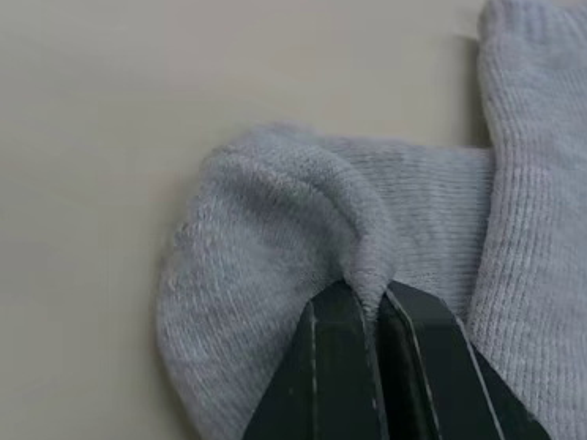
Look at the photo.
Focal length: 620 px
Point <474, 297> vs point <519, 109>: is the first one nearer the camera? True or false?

true

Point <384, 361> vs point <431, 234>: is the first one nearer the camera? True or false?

true

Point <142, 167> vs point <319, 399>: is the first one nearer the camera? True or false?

false

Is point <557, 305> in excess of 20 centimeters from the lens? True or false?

false

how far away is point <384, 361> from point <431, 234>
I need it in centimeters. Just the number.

3.4

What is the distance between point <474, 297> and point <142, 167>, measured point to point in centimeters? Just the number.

5.9

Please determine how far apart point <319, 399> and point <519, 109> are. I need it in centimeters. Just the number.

8.4

